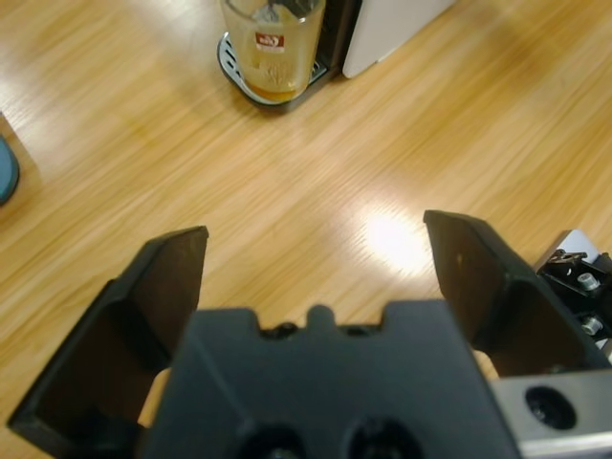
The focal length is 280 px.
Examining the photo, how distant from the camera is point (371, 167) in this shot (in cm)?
28.5

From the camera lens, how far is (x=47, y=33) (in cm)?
25.6

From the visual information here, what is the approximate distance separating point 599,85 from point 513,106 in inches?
5.37

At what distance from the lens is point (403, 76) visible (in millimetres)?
298

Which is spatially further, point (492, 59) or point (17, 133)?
point (492, 59)

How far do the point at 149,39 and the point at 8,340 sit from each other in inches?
11.75

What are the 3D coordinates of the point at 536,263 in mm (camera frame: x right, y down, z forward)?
(236, 16, 297)

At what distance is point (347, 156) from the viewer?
0.283 metres

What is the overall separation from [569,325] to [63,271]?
0.325 metres

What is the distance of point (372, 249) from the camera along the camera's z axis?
27.8 cm

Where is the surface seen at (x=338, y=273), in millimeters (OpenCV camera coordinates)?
(25, 25, 272)

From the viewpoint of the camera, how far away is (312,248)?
271mm

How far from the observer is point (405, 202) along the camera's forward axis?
28.6cm

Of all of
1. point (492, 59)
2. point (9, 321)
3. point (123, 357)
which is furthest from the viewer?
point (492, 59)

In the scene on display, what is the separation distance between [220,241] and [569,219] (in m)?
0.371

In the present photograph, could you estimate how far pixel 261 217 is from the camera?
26.7 centimetres

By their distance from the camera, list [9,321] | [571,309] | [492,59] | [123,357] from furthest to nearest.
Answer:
[492,59] → [571,309] → [9,321] → [123,357]

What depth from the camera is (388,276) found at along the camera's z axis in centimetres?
27.7

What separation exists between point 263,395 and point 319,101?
295 millimetres

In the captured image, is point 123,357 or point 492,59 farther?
point 492,59

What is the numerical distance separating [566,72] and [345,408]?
47.4 cm

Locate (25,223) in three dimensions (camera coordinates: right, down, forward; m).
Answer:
(-0.249, -0.021, 0.240)
